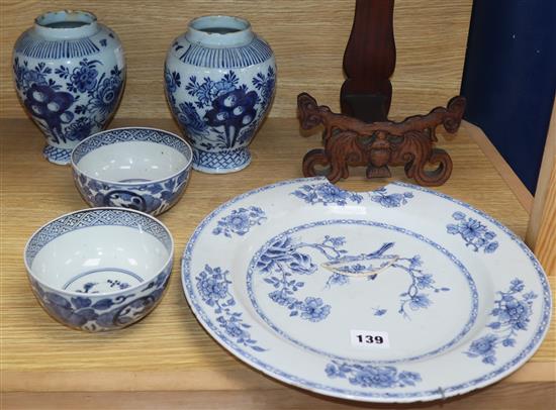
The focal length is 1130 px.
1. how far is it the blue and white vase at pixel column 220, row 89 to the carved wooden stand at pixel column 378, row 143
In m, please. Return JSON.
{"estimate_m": 0.20}
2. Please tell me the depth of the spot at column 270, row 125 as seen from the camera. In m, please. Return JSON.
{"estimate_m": 1.50}
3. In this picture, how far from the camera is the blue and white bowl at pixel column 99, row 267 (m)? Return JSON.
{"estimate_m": 1.21}
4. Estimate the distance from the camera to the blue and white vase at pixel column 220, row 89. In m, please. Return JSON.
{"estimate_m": 1.30}
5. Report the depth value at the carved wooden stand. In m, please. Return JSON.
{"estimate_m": 1.32}
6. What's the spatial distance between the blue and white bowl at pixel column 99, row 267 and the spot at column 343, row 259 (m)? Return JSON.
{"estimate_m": 0.26}
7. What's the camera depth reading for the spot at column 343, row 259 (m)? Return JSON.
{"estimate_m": 1.24}
